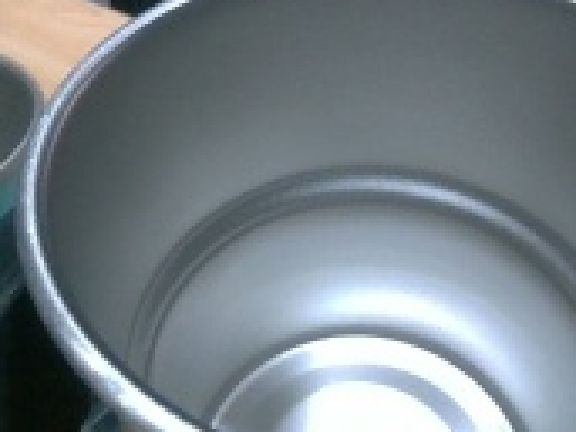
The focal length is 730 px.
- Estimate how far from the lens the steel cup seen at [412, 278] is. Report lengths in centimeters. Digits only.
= 12.4
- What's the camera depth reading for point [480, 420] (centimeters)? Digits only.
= 11.9
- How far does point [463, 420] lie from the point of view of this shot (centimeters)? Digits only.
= 11.9
